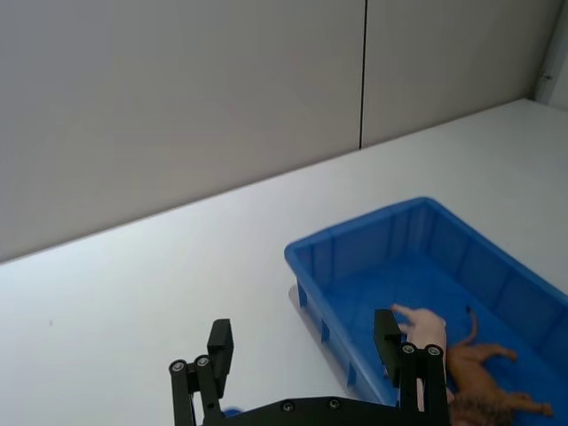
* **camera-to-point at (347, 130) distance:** 61.3 cm
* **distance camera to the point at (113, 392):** 31.0 cm
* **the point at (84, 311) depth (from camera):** 38.4 cm
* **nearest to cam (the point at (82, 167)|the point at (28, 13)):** The point at (28, 13)
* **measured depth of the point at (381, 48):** 55.4 cm
